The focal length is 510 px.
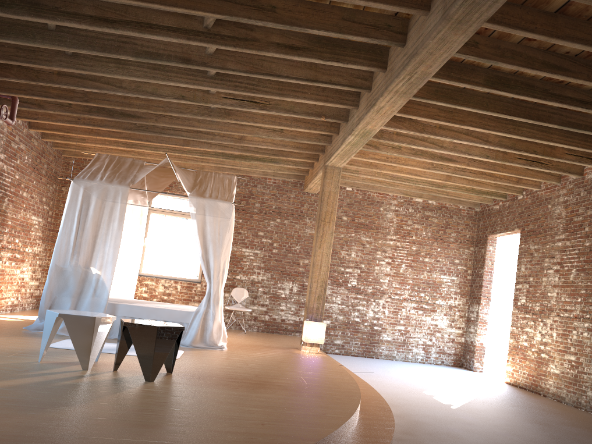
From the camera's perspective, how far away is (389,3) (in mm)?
4340

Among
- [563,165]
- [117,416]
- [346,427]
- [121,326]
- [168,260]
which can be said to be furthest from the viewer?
[168,260]

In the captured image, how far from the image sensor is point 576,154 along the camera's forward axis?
7683mm

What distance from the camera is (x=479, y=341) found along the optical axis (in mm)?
10853

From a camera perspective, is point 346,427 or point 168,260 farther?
point 168,260

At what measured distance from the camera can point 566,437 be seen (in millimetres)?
5360

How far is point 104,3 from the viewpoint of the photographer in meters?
5.22

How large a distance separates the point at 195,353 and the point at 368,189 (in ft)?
20.3

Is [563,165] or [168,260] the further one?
[168,260]

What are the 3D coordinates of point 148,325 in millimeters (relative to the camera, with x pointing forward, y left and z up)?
(4520, 1294, -911)

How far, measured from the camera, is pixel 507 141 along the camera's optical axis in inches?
297

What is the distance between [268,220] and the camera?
11.2 m

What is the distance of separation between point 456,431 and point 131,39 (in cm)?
542

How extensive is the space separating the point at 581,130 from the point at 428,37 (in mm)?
3305

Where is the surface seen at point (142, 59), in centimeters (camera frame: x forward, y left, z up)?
(582, 166, 174)

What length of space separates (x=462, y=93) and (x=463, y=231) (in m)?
6.04

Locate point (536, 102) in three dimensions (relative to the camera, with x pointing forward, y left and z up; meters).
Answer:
(6.35, -2.97, 1.47)

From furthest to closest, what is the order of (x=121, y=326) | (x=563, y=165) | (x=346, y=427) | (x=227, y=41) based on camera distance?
(x=563, y=165) > (x=227, y=41) > (x=121, y=326) > (x=346, y=427)

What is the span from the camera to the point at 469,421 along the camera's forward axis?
5656 millimetres

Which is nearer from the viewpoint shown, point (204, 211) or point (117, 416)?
point (117, 416)

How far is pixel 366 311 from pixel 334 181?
3.75m

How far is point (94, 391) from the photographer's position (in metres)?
3.85

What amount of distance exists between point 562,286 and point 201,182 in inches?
242
